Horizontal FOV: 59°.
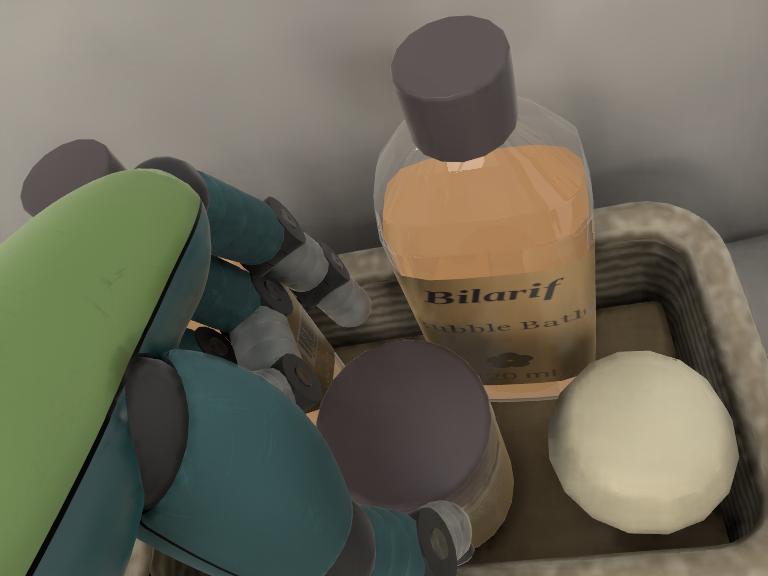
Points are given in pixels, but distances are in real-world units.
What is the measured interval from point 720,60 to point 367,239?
158mm

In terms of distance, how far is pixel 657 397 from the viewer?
187 mm

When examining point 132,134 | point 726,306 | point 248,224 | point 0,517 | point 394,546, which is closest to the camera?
point 0,517

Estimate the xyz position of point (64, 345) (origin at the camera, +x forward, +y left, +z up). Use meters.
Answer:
(0.088, 0.041, -0.007)

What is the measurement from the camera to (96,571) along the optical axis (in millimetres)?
78

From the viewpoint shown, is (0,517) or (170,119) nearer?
(0,517)

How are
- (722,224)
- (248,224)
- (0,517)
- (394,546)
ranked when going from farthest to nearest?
(722,224) > (248,224) > (394,546) > (0,517)

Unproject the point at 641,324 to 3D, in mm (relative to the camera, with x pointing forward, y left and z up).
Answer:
(281, -106, -15)

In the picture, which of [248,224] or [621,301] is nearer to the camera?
[248,224]

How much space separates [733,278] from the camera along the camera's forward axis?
230mm

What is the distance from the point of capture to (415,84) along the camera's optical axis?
0.149 metres

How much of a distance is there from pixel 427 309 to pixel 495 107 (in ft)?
0.266

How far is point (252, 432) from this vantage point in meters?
0.100

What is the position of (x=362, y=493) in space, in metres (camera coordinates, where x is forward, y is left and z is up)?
(0.198, 0.006, -0.060)

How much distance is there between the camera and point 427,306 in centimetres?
21.4

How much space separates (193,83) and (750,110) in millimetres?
215

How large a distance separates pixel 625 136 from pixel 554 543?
6.35 inches

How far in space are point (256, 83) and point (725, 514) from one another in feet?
0.763

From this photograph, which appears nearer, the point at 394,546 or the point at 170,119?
the point at 394,546

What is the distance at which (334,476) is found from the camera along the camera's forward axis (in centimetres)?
11.5

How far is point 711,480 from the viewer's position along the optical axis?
18.5cm

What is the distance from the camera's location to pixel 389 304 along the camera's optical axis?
0.294 m

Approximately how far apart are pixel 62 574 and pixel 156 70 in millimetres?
189
